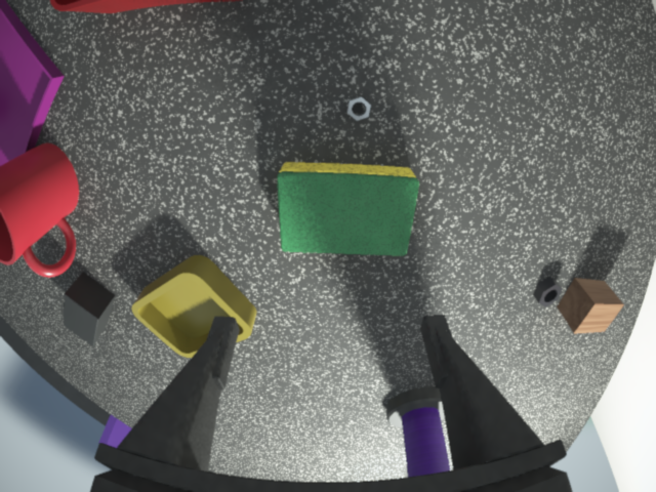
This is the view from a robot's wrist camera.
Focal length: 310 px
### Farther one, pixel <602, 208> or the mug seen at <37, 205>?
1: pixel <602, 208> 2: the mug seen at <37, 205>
1

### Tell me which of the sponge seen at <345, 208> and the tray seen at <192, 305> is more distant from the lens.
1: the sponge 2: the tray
2

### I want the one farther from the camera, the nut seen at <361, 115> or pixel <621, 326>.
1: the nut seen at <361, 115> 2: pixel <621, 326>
2

